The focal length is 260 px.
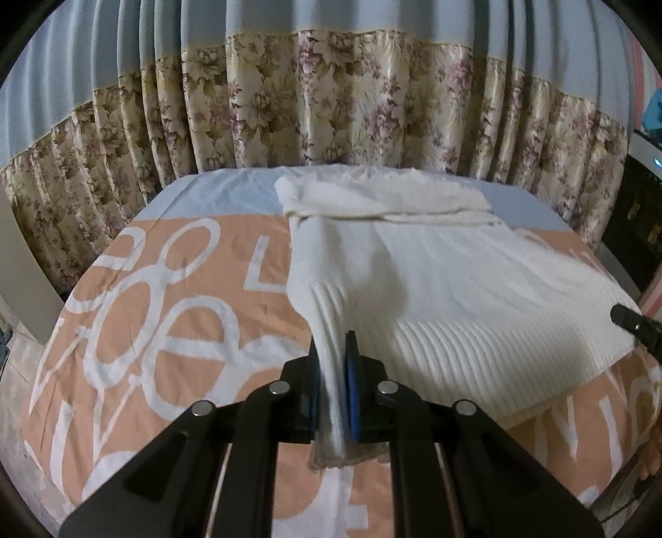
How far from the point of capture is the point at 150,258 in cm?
31.6

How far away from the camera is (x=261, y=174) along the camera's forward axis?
538 mm

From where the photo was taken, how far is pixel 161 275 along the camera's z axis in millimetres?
293

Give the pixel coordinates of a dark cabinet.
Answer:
[637,215]

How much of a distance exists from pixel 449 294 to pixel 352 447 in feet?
0.556

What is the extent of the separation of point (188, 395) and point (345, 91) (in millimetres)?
837

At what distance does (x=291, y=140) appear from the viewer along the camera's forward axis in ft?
2.517

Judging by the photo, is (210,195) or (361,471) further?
(210,195)

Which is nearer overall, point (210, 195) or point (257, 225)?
point (257, 225)

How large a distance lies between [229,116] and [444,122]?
699 mm

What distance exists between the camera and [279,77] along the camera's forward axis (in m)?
0.615

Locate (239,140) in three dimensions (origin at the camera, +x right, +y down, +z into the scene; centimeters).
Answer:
(-27.2, -38.9, 64.4)

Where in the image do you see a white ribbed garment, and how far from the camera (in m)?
(447, 282), 0.224 m

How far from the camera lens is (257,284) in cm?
28.6

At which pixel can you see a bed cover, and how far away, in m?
(166, 323), 0.236 m

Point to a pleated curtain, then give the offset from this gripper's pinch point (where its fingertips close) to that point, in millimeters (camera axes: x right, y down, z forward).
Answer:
(331, 104), offset (0, -543, 522)

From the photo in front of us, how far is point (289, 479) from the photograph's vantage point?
0.137 metres

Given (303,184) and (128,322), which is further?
(303,184)

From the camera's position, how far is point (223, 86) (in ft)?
2.015

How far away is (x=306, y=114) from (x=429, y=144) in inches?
15.71

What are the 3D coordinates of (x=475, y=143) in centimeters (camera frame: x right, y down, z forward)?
(48.0, -42.7, 67.2)
